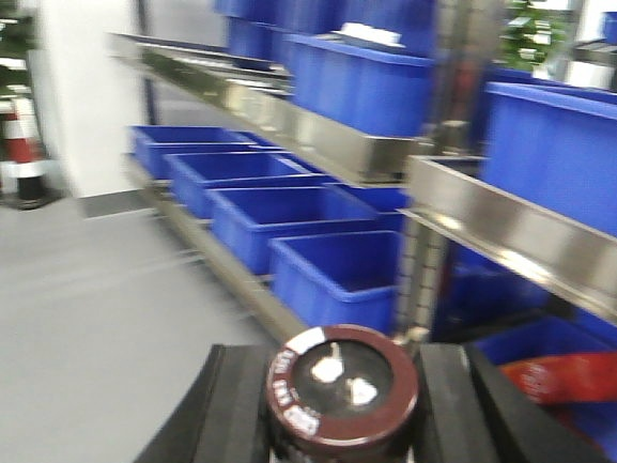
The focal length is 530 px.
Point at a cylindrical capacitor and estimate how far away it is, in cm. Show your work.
Position in the image: (340, 384)
Edge pixels: (273, 419), (410, 419)
Span in the image = 410 − 273 = 137 px
Real span ≈ 2.6 cm
Depth = focal length × real span ÷ span in the image = 530 × 2.6 ÷ 137 = 10.1 cm
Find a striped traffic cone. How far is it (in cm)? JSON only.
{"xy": [27, 182], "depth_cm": 251.5}
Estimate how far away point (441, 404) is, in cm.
10.0
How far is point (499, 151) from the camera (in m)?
0.85
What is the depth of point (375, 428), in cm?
10.0
